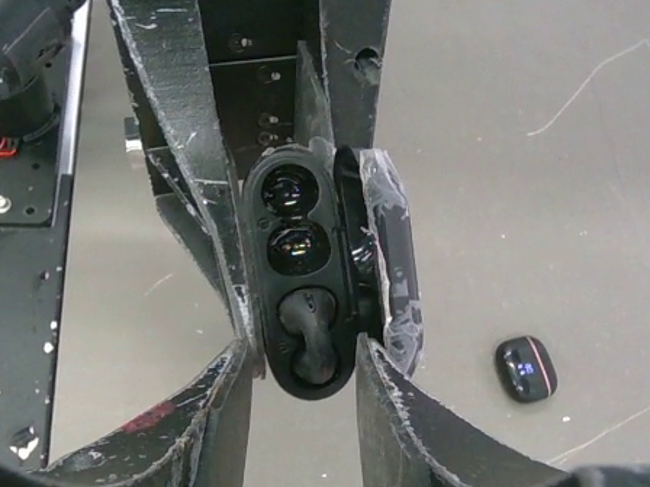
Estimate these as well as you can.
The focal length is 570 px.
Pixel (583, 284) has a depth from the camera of 20.7 in.
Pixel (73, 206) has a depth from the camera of 17.9 in.
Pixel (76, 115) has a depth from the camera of 19.2 in.
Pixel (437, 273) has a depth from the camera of 19.6 in.
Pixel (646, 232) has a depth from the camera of 22.4 in.
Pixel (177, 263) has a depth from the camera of 17.8 in.
